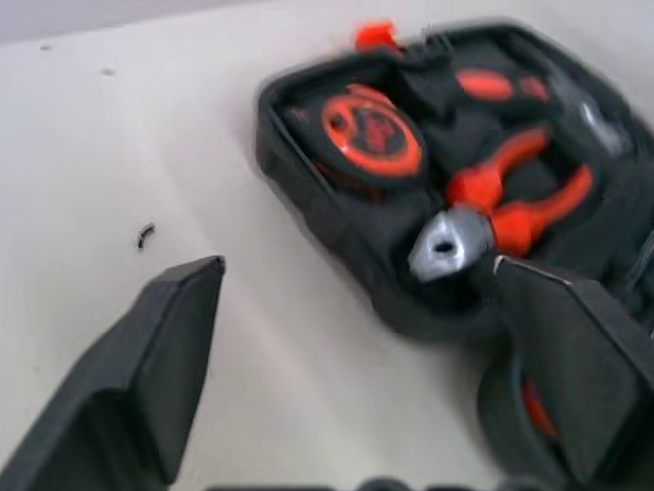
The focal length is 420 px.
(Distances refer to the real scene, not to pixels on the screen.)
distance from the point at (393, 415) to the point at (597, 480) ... 3 inches
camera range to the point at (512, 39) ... 11 inches
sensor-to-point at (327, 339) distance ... 6 inches
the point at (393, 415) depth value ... 6 inches
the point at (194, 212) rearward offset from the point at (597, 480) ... 4 inches
